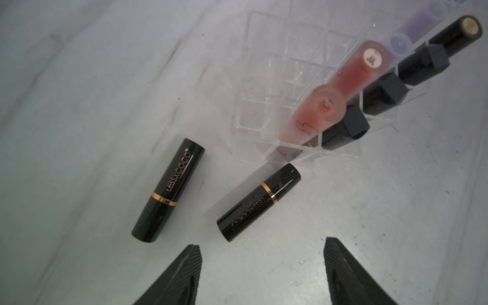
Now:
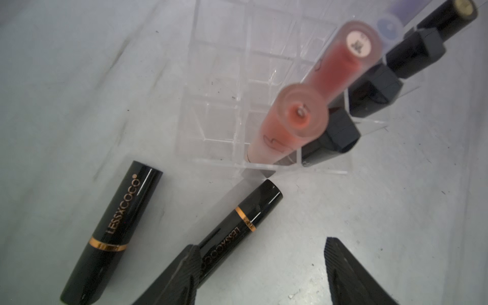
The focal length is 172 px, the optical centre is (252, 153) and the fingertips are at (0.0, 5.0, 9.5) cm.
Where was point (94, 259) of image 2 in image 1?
[155, 209]
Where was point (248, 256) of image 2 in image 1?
[268, 225]
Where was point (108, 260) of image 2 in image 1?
[164, 211]
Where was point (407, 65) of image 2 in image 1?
[415, 74]
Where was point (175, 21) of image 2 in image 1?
[218, 26]
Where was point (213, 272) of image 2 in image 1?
[238, 233]
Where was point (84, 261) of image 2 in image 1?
[149, 209]
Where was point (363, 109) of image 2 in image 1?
[374, 109]
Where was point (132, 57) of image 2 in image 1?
[183, 55]
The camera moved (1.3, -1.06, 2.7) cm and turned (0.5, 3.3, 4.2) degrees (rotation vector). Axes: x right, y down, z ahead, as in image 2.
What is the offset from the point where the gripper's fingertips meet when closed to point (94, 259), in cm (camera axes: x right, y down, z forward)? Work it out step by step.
Same point in image 1: (155, 209)
Lens distortion: small
With the camera's turn undone = (155, 209) rotated by (-0.5, -3.3, -4.2) degrees = (146, 220)
Disparity in x = 146 - 94 = 52 px
Pixels from centre = 146 - 252 = -106 px
Depth = (focal length × move right - pixels from centre × move ahead) / disparity = (172 × 1.3 - (-106) × 2.7) / 52 = (223.6 - (-286.2)) / 52 = 509.8 / 52 = 9.8 cm
Right of the camera ≈ -9.1 cm
Down from the camera ≈ 5.7 cm
Offset = (right, down, depth) - fingertips = (-9.1, 5.7, 9.8) - (0.0, 5.0, 9.5) = (-9.1, 0.7, 0.3) cm
Between the fingers? no
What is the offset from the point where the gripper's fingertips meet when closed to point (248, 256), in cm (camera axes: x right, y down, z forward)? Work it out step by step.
Same point in image 1: (268, 225)
Lens distortion: small
With the camera's turn undone = (268, 225) rotated by (-0.5, -3.3, -4.2) degrees = (263, 225)
Disparity in y = 225 - 256 = -31 px
Pixels from centre = 225 - 153 = 72 px
Depth = (focal length × move down - pixels from centre × move ahead) / disparity = (172 × (-1.06) - 72 × 2.7) / (-31) = (-182.32 - 194.4) / (-31) = -376.72 / (-31) = 12.2 cm
Right of the camera ≈ -0.3 cm
Down from the camera ≈ 6.9 cm
Offset = (right, down, depth) - fingertips = (-0.3, 6.9, 12.2) - (0.0, 5.0, 9.5) = (-0.3, 1.9, 2.7) cm
Between the fingers? no
